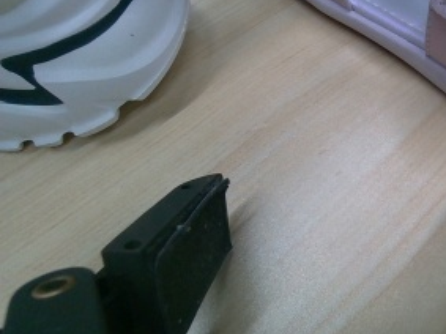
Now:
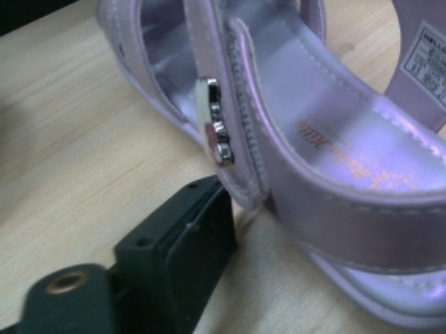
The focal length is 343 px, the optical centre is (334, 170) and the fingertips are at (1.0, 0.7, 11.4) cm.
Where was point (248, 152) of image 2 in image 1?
out of view
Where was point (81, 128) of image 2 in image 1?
[249, 23]
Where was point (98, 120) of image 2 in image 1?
[262, 18]
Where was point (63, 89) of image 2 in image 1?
out of view
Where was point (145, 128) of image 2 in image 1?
[302, 24]
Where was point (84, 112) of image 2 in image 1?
[248, 12]
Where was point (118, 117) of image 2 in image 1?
[277, 16]
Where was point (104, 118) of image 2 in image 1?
[266, 17]
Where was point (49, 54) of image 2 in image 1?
out of view
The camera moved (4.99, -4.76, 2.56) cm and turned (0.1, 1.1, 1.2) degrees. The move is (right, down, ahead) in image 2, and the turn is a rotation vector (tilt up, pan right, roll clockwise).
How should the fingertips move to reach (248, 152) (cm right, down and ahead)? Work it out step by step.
Match in image 1: out of view, so can't triangulate
Depth ≈ 5.6 cm
Right of the camera = (x - centre x) · depth / focal length = (248 - 334) · 5.6 / 343 = -1.4 cm
Down from the camera = (y - centre y) · depth / focal length = (152 - 170) · 5.6 / 343 = -0.3 cm
From the fingertips = (right, down, depth) - fingertips = (-1.4, -0.3, 5.6) - (1.0, 0.7, 11.4) = (-2.4, -1.0, -5.8) cm
Is that point where the fingertips would close? no
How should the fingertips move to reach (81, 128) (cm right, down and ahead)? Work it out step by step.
Match in image 1: (249, 23)
Lens distortion: small
With the camera's turn undone = (249, 23) rotated by (-0.1, -1.1, -1.2) degrees = (239, 25)
Disparity in x = 239 - 81 = 158 px
Pixels from centre = 239 - 334 = -95 px
Depth = (focal length · move right - pixels from centre · move ahead) / disparity = (343 · 4.99 - (-95) · 2.56) / 158 = (1711.57 - (-243.2)) / 158 = 1954.77 / 158 = 12.4 cm
Right of the camera = (x - centre x) · depth / focal length = (81 - 334) · 12.4 / 343 = -9.1 cm
Down from the camera = (y - centre y) · depth / focal length = (128 - 170) · 12.4 / 343 = -1.5 cm
From the fingertips = (right, down, depth) - fingertips = (-9.1, -1.5, 12.4) - (1.0, 0.7, 11.4) = (-10.1, -2.2, 1.0) cm
Is that point where the fingertips would close? no
